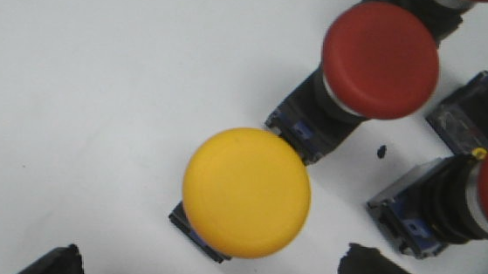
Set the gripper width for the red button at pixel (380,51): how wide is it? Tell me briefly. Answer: The red button at pixel (380,51): about 3.8cm.
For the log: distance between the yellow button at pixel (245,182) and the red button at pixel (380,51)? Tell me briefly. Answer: Around 6.1cm.
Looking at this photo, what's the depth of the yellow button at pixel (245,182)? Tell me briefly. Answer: 12.4cm, roughly.
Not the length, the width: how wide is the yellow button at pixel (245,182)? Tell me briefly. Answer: Around 3.8cm, I'd say.
